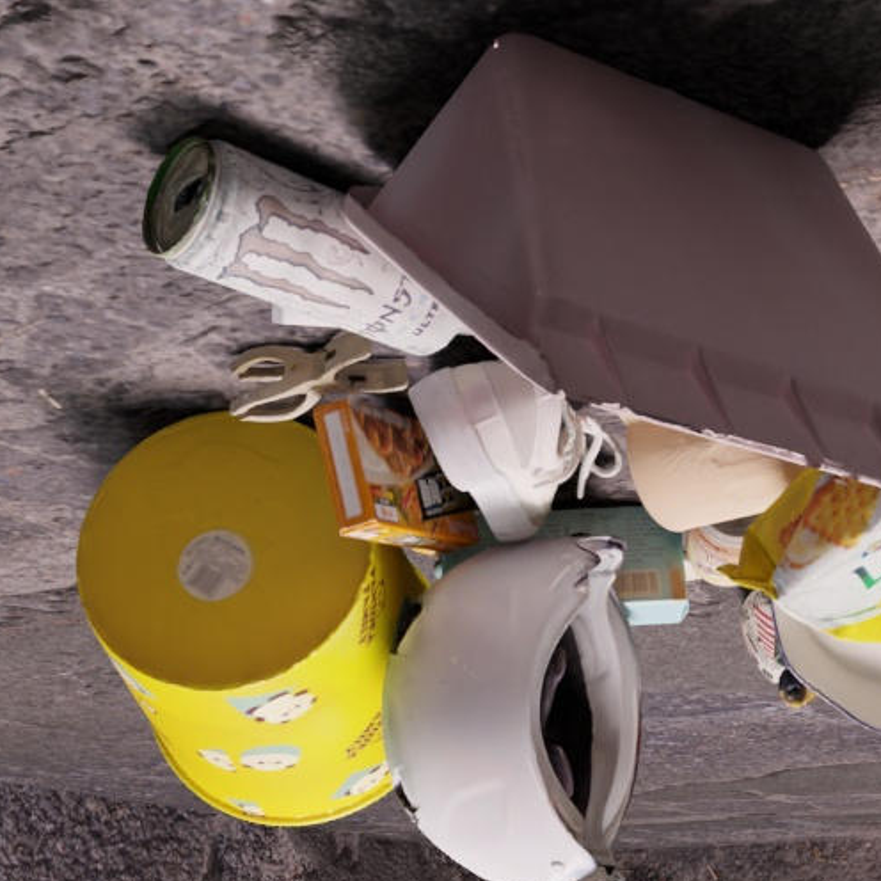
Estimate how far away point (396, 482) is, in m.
0.952
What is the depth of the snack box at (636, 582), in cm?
116.4
